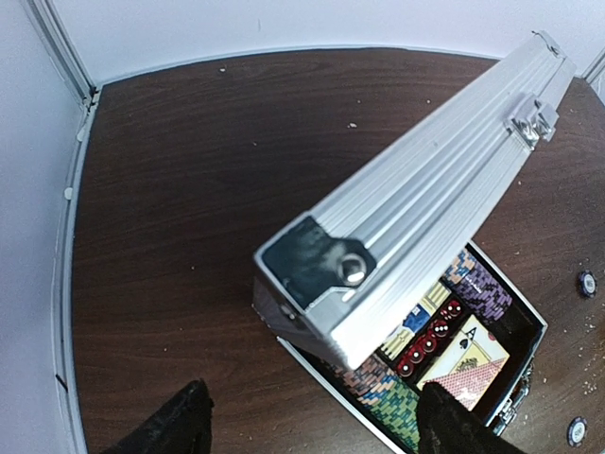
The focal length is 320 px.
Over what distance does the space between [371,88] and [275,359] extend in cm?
37.9

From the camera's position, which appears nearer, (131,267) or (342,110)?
(131,267)

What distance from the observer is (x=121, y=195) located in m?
0.331

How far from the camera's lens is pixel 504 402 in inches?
9.48

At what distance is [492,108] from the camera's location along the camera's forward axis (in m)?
0.090

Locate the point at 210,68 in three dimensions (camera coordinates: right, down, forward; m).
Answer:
(-0.152, -0.254, 0.422)

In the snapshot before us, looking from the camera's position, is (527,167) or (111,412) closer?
(111,412)

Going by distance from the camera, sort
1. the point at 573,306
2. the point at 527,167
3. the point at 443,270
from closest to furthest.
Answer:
the point at 443,270 < the point at 573,306 < the point at 527,167

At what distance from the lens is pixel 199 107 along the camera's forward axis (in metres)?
0.388

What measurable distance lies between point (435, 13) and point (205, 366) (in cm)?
61.7

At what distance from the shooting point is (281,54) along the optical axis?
44.2 cm

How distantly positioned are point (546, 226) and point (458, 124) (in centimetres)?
39.7

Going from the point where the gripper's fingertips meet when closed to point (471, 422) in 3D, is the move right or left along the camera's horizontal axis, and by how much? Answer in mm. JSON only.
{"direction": "right", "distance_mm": 39}

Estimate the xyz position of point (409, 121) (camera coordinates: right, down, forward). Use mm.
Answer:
(136, -157, 404)

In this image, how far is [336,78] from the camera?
1.399ft

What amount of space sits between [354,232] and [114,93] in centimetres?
50.6

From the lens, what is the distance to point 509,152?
85mm

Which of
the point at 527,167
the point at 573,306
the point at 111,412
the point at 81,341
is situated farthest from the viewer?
the point at 527,167

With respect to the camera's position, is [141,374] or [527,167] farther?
[527,167]

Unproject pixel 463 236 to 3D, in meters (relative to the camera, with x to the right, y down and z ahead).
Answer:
(0.038, 0.000, 0.073)

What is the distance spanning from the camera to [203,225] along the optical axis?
0.324m

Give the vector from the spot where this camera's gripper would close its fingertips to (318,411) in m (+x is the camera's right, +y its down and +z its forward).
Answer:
(0.006, 0.108, 0.170)

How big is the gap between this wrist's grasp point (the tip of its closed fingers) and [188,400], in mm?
39

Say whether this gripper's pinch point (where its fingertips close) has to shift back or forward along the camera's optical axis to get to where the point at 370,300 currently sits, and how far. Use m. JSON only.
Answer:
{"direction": "back", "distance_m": 0.030}

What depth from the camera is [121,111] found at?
383 mm

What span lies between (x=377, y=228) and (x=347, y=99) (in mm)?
391

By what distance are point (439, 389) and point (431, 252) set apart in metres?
0.046
